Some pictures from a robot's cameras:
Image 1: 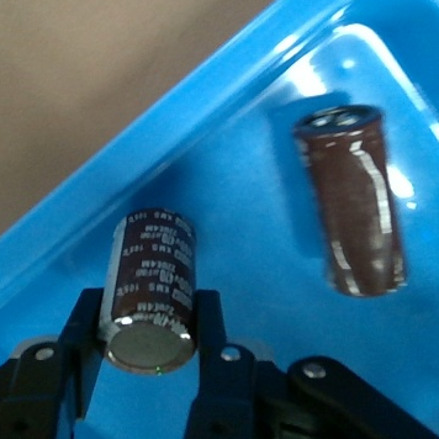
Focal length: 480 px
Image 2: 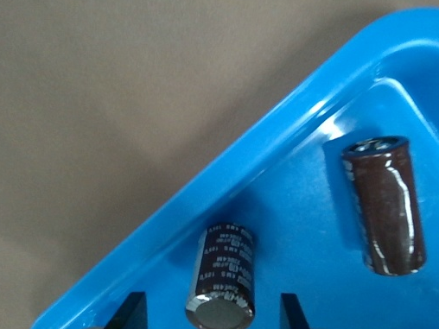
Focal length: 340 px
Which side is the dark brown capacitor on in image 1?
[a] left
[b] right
[a] left
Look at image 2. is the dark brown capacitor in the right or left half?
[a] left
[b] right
[b] right
